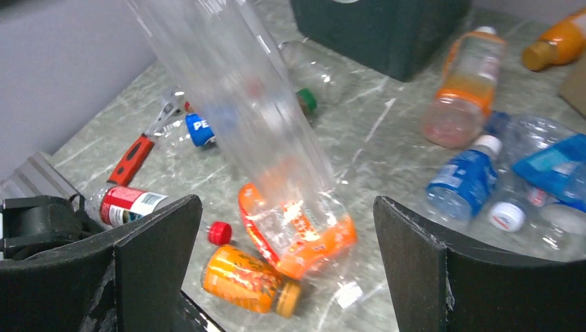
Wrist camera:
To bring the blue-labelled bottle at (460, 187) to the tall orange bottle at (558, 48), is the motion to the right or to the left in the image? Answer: right
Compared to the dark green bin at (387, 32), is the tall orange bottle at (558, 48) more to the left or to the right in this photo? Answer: right
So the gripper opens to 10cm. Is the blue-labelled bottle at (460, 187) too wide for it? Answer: no
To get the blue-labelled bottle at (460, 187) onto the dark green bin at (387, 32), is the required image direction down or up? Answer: up
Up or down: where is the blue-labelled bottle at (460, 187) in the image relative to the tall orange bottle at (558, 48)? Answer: down
